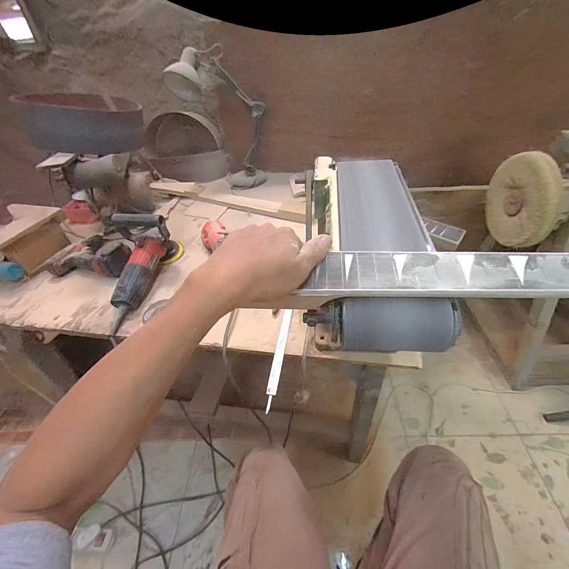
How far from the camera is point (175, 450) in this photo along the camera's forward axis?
1.12 metres

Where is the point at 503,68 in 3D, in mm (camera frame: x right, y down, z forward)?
(661, -651, 878)

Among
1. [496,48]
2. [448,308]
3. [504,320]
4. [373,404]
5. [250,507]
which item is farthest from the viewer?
[504,320]

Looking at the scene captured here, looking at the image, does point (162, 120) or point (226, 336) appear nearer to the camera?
point (226, 336)

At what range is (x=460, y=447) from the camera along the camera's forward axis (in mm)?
1041

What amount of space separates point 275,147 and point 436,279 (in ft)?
3.30

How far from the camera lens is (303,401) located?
0.60m

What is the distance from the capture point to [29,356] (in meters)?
0.91

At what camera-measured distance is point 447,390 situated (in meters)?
1.20

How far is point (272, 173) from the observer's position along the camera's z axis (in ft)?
3.87

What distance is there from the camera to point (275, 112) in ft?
3.43

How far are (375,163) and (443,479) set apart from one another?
579mm

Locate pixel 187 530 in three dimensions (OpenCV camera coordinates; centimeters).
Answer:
(-31.1, 78.4, 92.9)

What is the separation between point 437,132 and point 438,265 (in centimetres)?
99.1

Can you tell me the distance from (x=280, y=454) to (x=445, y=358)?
96.1 centimetres

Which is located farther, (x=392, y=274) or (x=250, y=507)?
(x=250, y=507)

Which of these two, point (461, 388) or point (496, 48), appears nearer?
point (496, 48)

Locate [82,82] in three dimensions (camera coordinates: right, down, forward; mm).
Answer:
(-784, -787, 1132)

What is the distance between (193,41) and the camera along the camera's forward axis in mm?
1023

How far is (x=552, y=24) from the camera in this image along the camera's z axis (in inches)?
31.05

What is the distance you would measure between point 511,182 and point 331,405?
100.3cm

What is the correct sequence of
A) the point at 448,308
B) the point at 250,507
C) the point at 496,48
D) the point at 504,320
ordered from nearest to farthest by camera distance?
1. the point at 448,308
2. the point at 250,507
3. the point at 496,48
4. the point at 504,320

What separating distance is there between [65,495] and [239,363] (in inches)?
33.13
